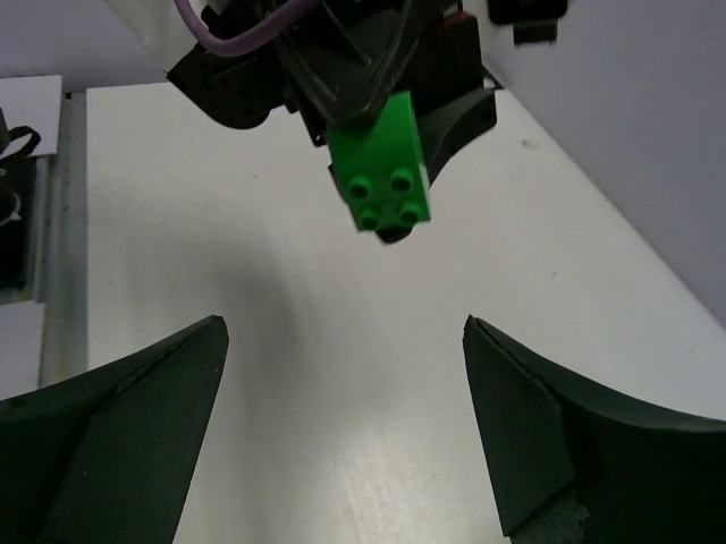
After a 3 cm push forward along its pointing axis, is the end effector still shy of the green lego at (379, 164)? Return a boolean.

True

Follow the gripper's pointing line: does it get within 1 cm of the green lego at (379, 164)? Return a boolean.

False

